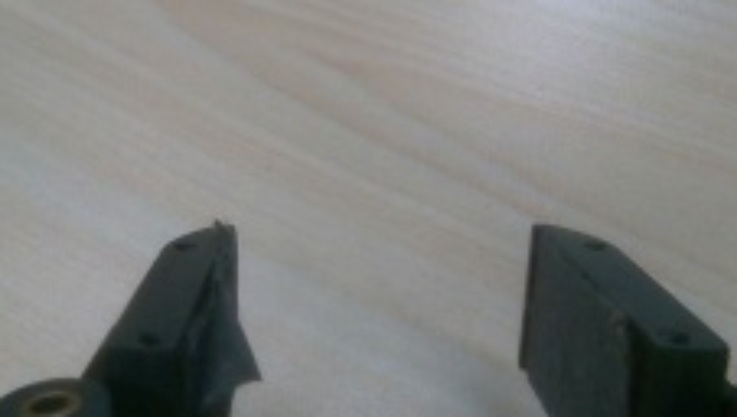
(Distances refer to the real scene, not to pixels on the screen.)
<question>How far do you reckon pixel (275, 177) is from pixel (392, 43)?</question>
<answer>5.7cm</answer>
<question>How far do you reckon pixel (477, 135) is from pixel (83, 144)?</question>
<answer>10.9cm</answer>
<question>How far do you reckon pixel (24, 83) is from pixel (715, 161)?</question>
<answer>19.4cm</answer>
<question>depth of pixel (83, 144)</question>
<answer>19.2cm</answer>
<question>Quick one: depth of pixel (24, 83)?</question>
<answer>20.3cm</answer>
